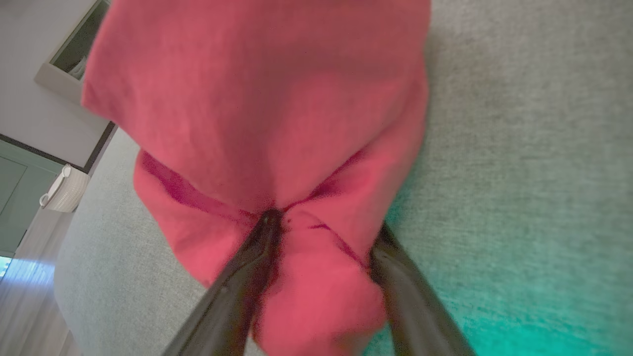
Q: depth of the spot at (504, 106)
A: 7.6 centimetres
Q: I need to know if the spot at (553, 14) is closer than 15 centimetres to the camera. (yes/no)
A: yes
Q: Find the distance between the spot at (260, 248) and the camera.
A: 8.3 centimetres
Q: Are the camera and the spot at (472, 298) separated by more than 10 centimetres? (yes/no)
A: no
Q: How far back from the lens is the spot at (446, 238)?
A: 7.5 centimetres
Q: Given 10 centimetres, is the spot at (486, 160) nearer the camera than that? (yes/no)
A: yes
Q: Please tell me the depth of the spot at (470, 149) as seen from the camera.
A: 7.8 centimetres
